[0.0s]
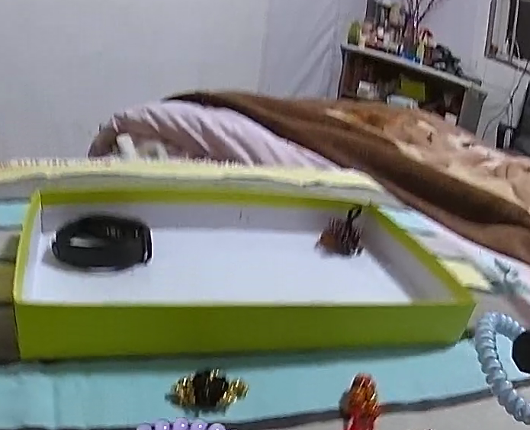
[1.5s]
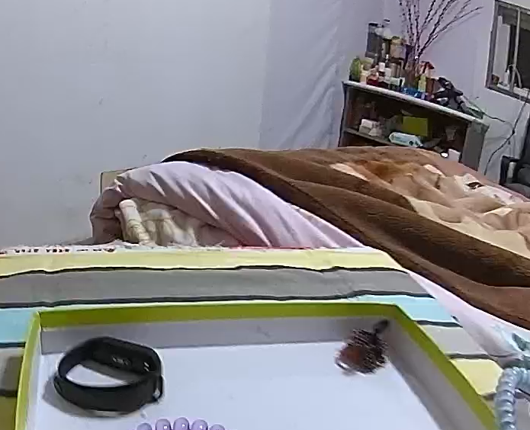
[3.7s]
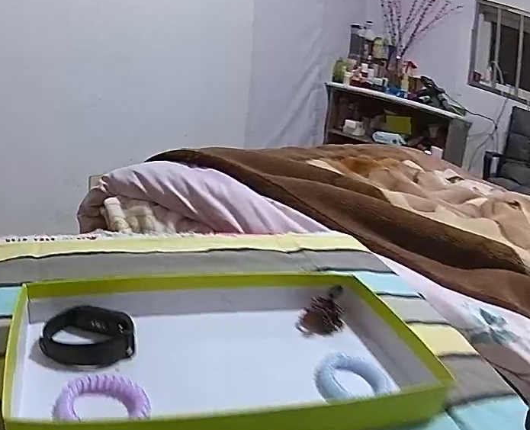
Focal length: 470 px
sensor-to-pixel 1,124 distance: 46 inches
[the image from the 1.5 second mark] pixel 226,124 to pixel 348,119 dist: 37 inches
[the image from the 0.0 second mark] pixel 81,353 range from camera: 8 inches
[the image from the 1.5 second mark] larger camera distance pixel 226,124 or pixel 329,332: pixel 226,124
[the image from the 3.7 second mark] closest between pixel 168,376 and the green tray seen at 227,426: the green tray seen at 227,426
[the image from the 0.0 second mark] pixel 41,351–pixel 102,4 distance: 55 inches
